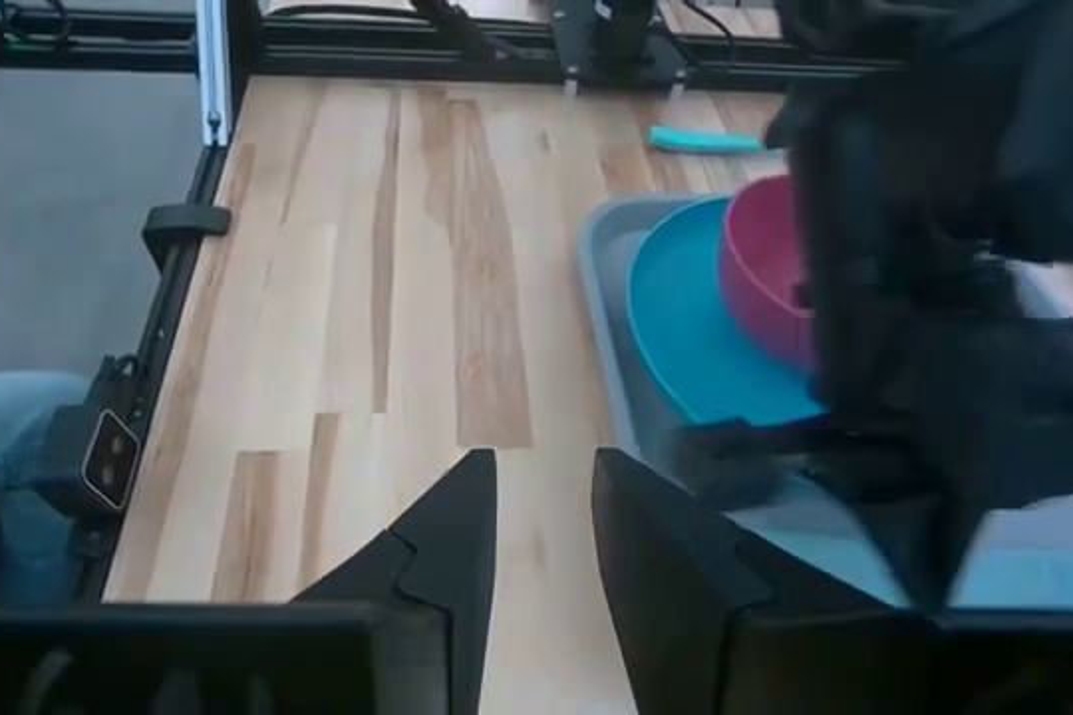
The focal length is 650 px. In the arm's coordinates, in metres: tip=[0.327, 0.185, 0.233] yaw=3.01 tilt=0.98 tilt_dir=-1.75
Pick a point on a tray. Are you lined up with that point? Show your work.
Tray: at (611, 298)
Going straight down, the gripper lands at: (469, 701)
Offset right in the image ≈ 0.099 m
Offset up in the image ≈ 0.264 m
Image right, in the arm's axes = (cos(yaw), sin(yaw)) = (cos(3.01), sin(3.01)) = (-0.991, 0.131)
Image up, in the arm's axes = (-sin(yaw), cos(yaw)) = (-0.131, -0.991)
Move = offset right × image right + offset up × image up = 0.099 × (-0.991, 0.131) + 0.264 × (-0.131, -0.991) = (-0.133, -0.249) m
Goal = tip + move = (0.327, 0.185) + (-0.133, -0.249) = (0.194, -0.064) m
Distance to move = √((-0.133)² + (-0.249)²) = 0.282 m
Lined up (within 0.02 m)? 0.282 ≥ 0.02, so no
